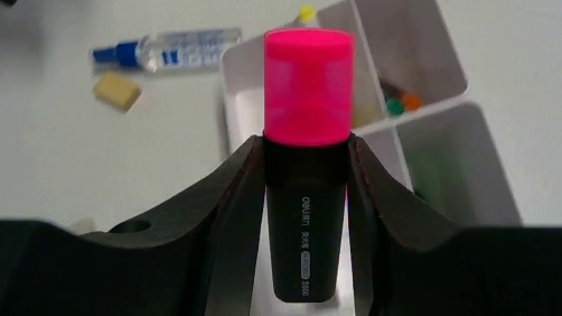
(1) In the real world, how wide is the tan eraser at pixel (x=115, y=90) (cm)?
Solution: 2.5 centimetres or so.
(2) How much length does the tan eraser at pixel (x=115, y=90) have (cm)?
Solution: I'd say 3.6 centimetres.
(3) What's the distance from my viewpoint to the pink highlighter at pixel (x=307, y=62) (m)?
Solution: Maybe 0.123 metres.
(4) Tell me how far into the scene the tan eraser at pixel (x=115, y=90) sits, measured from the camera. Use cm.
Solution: Around 37.2 centimetres.
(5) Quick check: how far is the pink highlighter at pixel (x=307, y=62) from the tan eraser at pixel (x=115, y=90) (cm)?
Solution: Estimated: 30.3 centimetres.
